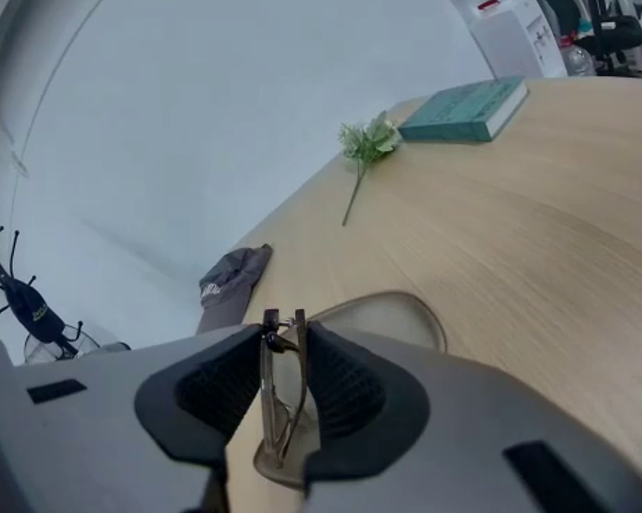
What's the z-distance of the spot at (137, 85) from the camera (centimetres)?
About 51.9 cm.
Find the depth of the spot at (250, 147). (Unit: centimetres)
About 78.4 cm.
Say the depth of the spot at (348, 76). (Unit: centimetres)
About 70.7 cm.
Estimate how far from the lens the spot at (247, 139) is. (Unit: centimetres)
About 76.3 cm.
